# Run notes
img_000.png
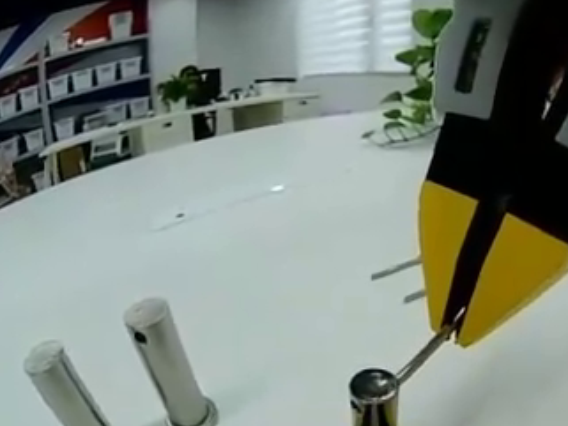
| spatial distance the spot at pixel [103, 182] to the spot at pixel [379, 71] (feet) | 10 |
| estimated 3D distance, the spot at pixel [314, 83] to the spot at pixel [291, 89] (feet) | 1 |
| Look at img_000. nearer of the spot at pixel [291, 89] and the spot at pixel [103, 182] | spot at pixel [103, 182] |
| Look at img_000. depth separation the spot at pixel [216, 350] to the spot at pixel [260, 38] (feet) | 15 |
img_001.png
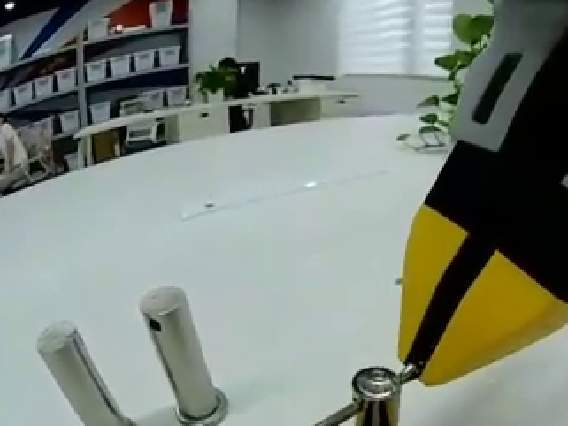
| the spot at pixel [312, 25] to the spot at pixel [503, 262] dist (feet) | 17 |
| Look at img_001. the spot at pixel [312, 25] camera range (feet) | 15 |
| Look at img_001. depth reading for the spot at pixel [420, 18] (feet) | 9 |
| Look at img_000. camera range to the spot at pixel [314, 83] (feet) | 13 |
